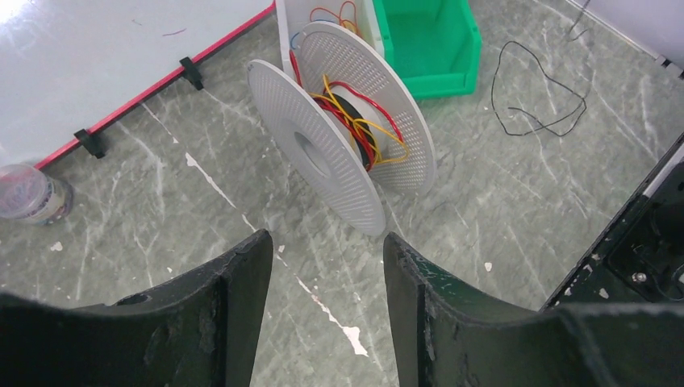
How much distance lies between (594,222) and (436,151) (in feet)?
0.705

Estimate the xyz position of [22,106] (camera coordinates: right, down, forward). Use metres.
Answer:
(-0.356, -0.100, 0.385)

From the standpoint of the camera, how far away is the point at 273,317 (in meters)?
0.384

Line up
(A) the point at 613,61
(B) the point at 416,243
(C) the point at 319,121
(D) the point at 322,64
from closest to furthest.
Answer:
(C) the point at 319,121, (D) the point at 322,64, (B) the point at 416,243, (A) the point at 613,61

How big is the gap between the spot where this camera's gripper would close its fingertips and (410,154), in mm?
186

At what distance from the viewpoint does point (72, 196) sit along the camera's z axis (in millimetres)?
421

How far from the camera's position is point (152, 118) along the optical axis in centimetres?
45.9

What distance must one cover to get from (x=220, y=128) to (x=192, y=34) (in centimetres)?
12.7

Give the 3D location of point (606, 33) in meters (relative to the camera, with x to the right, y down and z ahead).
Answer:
(0.412, -0.252, 0.533)

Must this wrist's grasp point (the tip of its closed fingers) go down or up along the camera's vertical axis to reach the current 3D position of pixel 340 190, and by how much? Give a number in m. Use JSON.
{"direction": "up", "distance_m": 0.022}

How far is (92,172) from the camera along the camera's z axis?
1.417ft

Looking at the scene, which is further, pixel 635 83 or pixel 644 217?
pixel 635 83

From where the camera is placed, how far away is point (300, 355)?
373 mm

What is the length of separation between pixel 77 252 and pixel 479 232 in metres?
0.475

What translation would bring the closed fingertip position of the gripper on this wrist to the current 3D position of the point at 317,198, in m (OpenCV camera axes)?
(-0.023, -0.014, 0.281)

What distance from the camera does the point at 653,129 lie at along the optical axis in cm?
48.0

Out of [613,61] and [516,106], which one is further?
[613,61]

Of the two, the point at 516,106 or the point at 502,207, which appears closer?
the point at 502,207

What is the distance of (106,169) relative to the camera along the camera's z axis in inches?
17.08

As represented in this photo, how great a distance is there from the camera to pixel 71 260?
15.59 inches

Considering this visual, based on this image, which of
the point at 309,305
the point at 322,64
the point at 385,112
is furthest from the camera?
the point at 309,305

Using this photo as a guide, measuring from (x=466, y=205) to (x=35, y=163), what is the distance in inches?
20.45

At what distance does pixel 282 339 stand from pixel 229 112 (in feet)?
0.969

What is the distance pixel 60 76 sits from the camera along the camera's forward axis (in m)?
0.394

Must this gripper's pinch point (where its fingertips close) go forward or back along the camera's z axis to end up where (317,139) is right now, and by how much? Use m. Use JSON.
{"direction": "forward", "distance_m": 0.133}

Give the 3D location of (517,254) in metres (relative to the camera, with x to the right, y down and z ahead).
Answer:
(0.212, 0.070, 0.416)

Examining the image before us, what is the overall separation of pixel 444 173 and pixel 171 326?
422 mm
